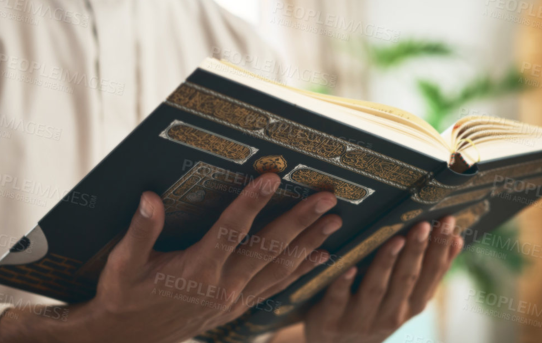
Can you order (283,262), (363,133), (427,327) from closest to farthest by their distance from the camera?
(363,133), (283,262), (427,327)

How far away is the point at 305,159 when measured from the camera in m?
0.62

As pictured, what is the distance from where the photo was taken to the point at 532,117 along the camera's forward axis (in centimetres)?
393

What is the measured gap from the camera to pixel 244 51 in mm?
1166

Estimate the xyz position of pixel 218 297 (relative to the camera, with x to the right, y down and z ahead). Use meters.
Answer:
(-0.05, 0.11, 0.71)

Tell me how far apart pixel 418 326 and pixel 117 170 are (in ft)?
10.8

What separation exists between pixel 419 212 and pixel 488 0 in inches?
148

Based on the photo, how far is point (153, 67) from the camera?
1.05 meters

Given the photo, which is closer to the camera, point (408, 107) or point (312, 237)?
point (312, 237)

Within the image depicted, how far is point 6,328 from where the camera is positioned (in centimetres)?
76

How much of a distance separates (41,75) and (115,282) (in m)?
0.35

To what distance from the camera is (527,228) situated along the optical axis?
3829mm

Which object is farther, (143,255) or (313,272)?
(313,272)

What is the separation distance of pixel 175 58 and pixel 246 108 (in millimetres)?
550

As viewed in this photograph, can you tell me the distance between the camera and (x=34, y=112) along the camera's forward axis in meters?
0.90

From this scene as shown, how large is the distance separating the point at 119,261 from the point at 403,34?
145 inches

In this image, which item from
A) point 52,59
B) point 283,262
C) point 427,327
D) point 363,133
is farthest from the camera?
point 427,327

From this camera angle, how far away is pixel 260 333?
946mm

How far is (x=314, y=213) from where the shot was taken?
66cm

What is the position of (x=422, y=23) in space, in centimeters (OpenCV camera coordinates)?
(81, -79, 422)

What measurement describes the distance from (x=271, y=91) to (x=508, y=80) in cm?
302

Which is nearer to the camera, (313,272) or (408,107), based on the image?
(313,272)

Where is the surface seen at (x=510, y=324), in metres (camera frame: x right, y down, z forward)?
(1.24, 0.79, 4.06)
